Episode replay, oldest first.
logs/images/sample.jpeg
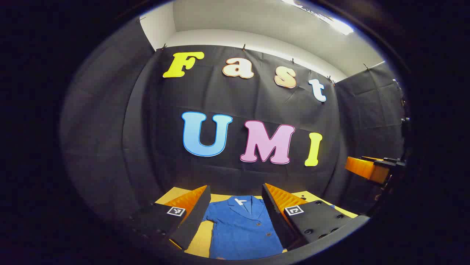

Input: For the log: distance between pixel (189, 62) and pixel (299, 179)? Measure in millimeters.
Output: about 1380 millimeters
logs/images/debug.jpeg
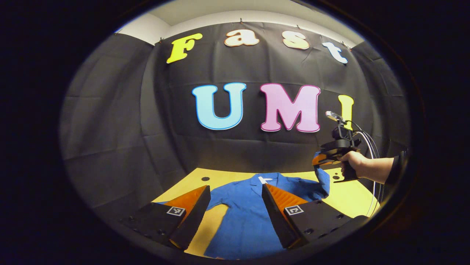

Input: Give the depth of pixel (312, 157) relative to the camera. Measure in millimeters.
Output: about 628 millimeters
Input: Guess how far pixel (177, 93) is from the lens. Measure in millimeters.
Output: about 726 millimeters
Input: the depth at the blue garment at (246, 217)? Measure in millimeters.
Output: about 344 millimeters
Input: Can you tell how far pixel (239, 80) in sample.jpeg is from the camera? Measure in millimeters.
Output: about 763 millimeters
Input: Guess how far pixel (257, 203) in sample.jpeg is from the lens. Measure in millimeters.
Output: about 668 millimeters
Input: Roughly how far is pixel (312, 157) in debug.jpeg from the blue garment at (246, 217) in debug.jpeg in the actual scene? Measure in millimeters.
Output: about 570 millimeters
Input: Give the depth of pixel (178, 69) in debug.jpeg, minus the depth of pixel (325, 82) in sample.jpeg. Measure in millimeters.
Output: -119 millimeters
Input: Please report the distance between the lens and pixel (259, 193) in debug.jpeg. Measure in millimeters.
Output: about 527 millimeters
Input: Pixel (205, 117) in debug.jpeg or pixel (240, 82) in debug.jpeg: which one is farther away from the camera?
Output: pixel (205, 117) in debug.jpeg
